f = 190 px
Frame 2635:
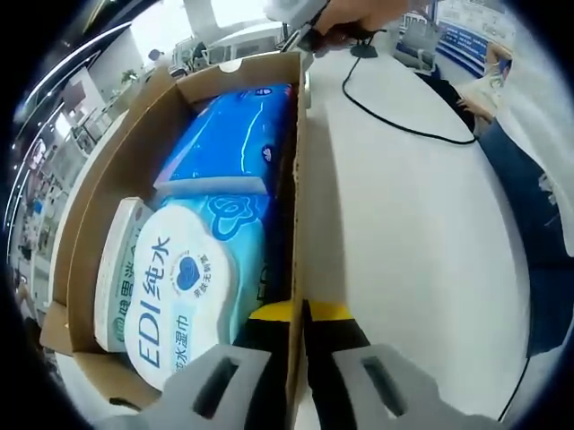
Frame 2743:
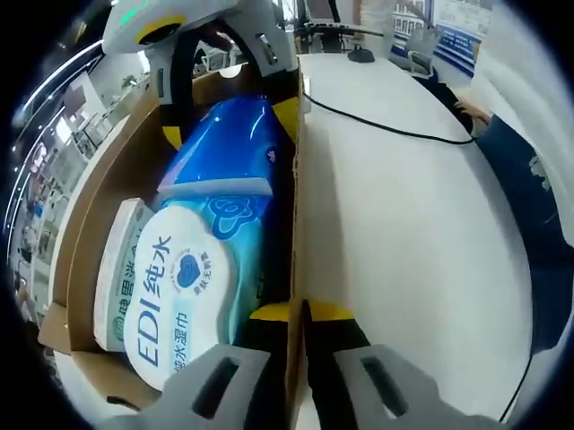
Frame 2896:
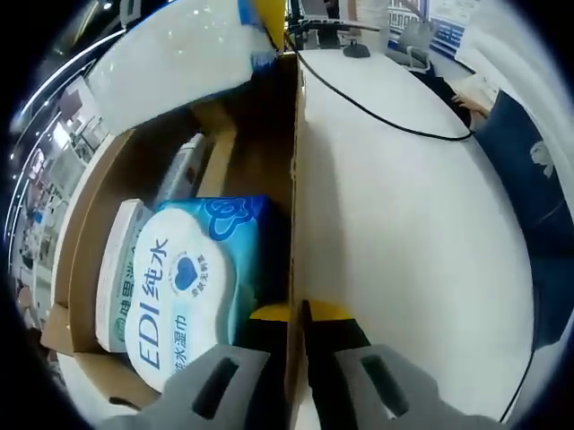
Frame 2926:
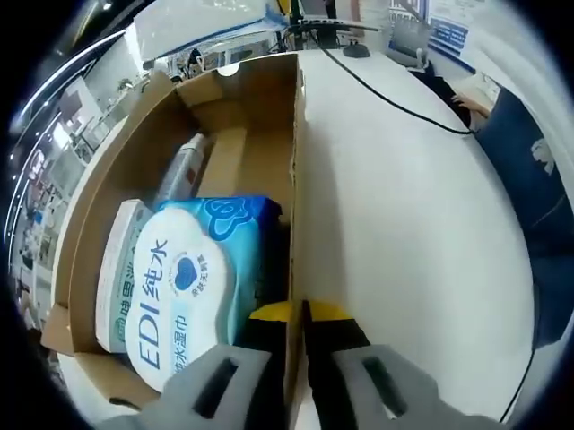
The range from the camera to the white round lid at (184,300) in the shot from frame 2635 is 0.069 m.
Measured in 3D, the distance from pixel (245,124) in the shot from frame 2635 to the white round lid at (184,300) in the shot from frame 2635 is 0.122 m.
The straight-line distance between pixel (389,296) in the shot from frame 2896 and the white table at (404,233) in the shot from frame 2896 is 0.054 m.
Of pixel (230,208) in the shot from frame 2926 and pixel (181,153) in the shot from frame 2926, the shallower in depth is pixel (230,208) in the shot from frame 2926.
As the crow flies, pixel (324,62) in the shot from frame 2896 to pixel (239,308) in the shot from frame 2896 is 0.516 m.
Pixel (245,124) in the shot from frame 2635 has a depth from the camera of 0.125 m.
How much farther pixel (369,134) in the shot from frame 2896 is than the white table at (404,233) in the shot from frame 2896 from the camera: 0.058 m.
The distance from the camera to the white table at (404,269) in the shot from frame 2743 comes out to 0.127 m.
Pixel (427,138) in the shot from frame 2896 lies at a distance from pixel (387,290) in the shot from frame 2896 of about 0.202 m.
